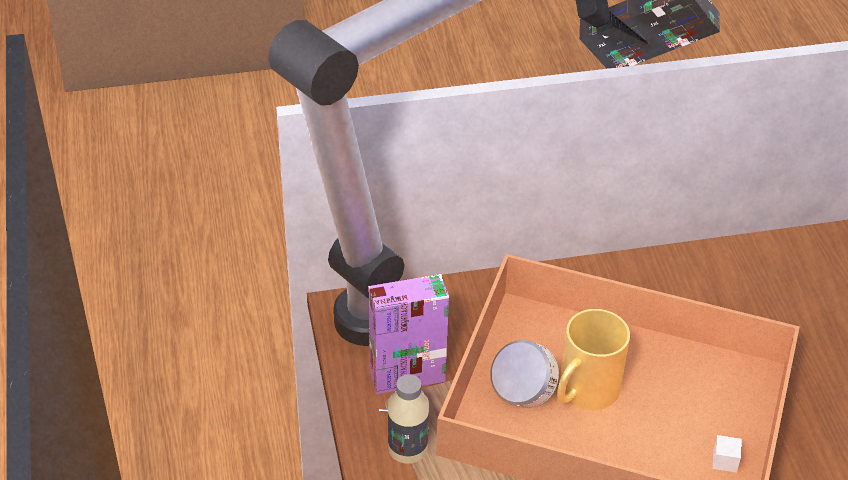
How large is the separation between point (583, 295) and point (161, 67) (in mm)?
1818

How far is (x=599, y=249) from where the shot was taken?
7.586 ft

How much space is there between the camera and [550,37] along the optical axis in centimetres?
369.8

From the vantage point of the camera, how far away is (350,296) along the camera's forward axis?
6.333 ft

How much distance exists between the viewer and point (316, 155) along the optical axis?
1.712 meters

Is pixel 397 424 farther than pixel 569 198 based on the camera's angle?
No

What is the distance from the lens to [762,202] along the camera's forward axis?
231.2 centimetres

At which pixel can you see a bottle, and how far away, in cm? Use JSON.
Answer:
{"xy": [408, 421], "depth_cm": 176.4}

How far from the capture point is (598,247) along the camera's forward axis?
2.308 metres

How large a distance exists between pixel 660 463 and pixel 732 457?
9.0 cm

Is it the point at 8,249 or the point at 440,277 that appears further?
the point at 440,277

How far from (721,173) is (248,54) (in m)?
1.604

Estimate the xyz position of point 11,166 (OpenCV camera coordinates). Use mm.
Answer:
(-424, -76, 1493)

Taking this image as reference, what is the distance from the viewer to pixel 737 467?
5.946 feet

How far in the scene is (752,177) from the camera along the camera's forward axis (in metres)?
2.266

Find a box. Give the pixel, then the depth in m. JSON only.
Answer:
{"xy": [653, 27], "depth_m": 2.054}

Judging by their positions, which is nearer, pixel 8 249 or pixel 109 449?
pixel 8 249

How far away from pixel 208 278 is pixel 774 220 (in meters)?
1.264

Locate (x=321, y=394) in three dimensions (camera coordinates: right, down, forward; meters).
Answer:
(-0.171, 0.258, 2.427)
